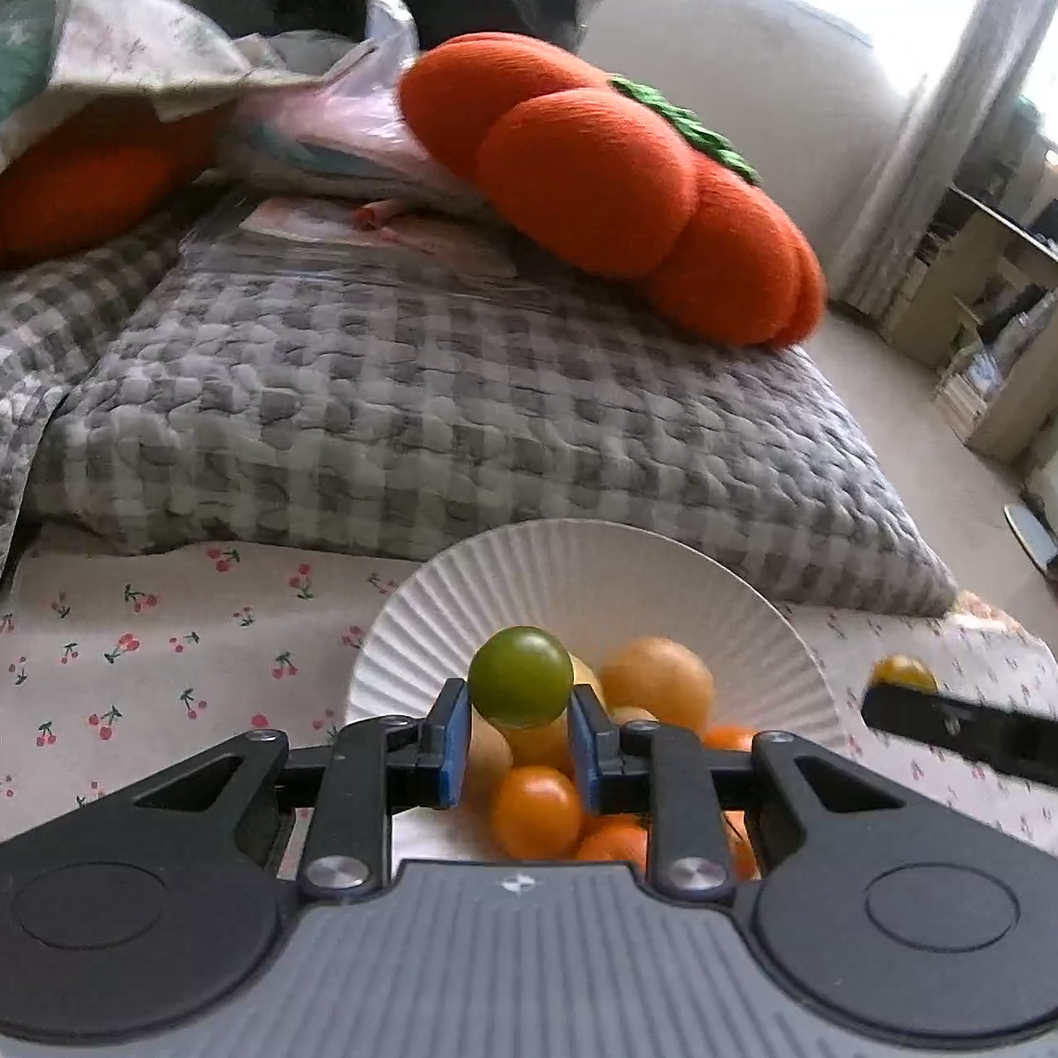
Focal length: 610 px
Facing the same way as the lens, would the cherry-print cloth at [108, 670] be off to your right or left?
left
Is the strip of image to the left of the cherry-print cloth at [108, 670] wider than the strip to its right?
no
